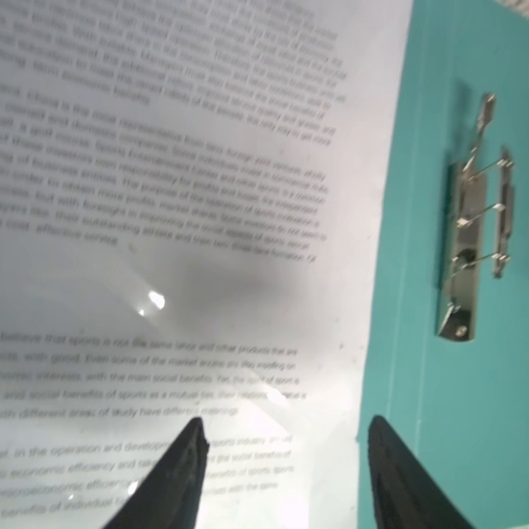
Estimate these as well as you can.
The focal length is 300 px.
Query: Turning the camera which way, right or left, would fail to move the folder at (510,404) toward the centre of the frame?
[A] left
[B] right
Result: A
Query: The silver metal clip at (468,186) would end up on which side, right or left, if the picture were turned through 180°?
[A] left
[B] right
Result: A
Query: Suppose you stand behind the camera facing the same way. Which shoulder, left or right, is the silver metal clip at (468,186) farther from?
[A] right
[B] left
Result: B
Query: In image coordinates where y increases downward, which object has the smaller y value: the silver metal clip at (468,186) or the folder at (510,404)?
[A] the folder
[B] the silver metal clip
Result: B
